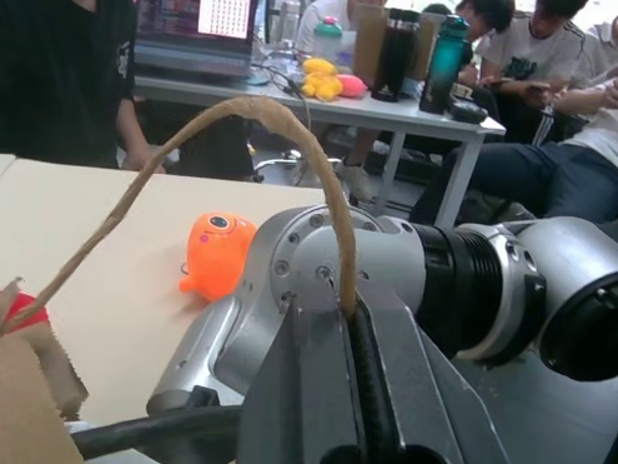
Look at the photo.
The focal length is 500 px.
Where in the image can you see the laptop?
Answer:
x=194, y=16
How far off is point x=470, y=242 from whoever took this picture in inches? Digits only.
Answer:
9.7
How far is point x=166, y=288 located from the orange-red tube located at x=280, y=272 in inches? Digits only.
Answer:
Orange-red tube not visible
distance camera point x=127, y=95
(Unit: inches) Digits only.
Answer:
38.5
